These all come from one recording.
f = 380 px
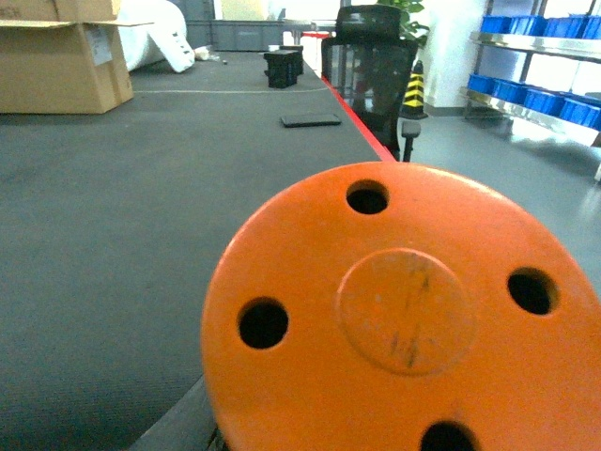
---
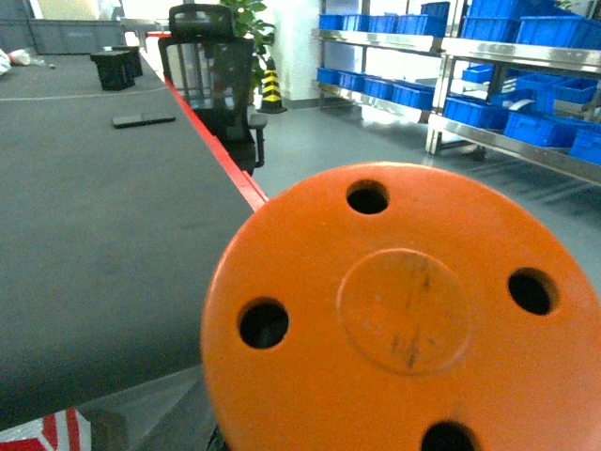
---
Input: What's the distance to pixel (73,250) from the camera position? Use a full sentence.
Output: The depth of pixel (73,250) is 52.1 centimetres.
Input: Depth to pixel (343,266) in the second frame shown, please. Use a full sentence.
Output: Relative to the camera, pixel (343,266) in the second frame shown sits at a depth of 7.6 centimetres.
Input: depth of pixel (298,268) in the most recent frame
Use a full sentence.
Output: The camera's distance to pixel (298,268) in the most recent frame comes out to 7.7 centimetres.
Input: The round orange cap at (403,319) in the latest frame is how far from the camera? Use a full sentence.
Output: The picture puts the round orange cap at (403,319) in the latest frame at a depth of 7.0 centimetres.
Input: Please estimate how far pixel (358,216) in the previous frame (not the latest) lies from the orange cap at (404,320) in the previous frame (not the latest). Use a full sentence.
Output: The 3D distance between pixel (358,216) in the previous frame (not the latest) and the orange cap at (404,320) in the previous frame (not the latest) comes to 2.3 centimetres.
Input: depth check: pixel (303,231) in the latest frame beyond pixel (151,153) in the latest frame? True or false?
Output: False
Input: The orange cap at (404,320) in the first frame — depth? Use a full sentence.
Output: The picture puts the orange cap at (404,320) in the first frame at a depth of 6.7 centimetres.
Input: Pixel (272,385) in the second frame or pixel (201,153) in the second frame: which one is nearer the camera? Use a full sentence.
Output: When pixel (272,385) in the second frame and pixel (201,153) in the second frame are compared by distance to the camera, the closer is pixel (272,385) in the second frame.
